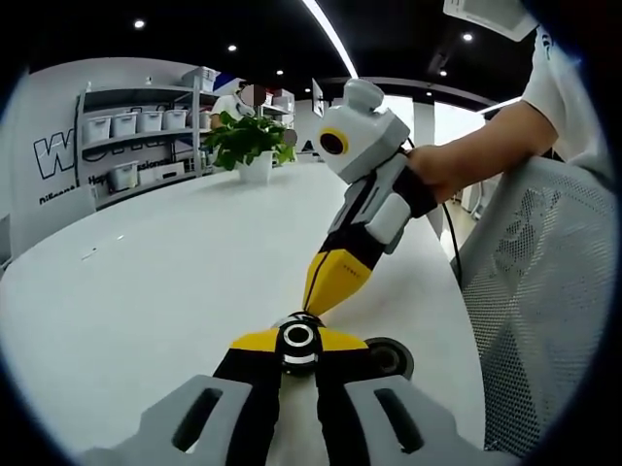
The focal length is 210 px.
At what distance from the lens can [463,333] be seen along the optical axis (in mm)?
127

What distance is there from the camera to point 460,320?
0.461 feet

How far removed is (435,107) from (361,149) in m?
6.16

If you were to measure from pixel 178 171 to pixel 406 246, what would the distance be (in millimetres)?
2619

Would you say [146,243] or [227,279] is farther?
[146,243]

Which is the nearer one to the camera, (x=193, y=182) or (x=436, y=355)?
(x=436, y=355)

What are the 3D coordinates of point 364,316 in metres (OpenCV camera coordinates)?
(0.050, 0.069, 0.162)

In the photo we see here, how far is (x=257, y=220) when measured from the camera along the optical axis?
1.241 ft

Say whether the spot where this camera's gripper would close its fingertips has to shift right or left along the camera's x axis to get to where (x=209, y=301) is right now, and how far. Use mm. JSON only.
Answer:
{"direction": "left", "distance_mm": 97}

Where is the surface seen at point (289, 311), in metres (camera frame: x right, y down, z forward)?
(-0.015, 0.064, 0.170)

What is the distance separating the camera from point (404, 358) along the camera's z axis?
10.1 centimetres

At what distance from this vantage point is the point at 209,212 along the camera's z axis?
1.453 feet

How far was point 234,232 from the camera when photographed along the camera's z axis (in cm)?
32.9

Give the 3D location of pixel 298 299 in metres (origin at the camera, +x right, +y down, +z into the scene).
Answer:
(-0.007, 0.058, 0.185)

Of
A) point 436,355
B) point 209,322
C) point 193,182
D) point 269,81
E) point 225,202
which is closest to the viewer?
point 436,355

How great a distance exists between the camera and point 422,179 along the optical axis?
0.16m

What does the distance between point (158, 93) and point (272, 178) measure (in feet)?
6.80

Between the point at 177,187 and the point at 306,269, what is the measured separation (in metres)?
0.94

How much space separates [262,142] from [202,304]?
26.36 inches

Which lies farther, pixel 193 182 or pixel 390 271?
pixel 193 182

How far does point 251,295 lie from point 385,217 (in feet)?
0.46

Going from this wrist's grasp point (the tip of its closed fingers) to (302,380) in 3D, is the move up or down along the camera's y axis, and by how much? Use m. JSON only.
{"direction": "down", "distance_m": 0.034}

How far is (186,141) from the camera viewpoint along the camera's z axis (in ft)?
7.39

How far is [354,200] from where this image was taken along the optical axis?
178mm

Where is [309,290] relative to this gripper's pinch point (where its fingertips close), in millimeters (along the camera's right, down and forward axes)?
(-2, -21, 26)

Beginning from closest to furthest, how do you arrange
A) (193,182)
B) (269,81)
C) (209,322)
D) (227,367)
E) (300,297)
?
(227,367) → (209,322) → (300,297) → (193,182) → (269,81)

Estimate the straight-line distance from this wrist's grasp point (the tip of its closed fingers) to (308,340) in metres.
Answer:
0.01
